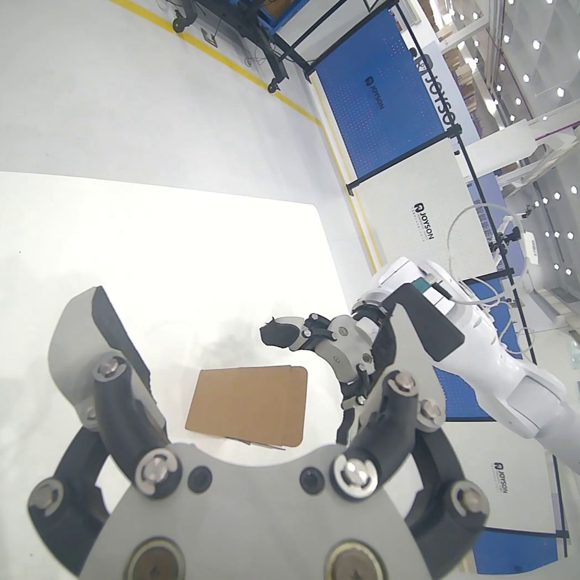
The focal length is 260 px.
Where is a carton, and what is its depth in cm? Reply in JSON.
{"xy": [250, 404], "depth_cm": 27.9}
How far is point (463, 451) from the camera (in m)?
2.895
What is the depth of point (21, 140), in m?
0.798
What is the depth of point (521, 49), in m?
3.017
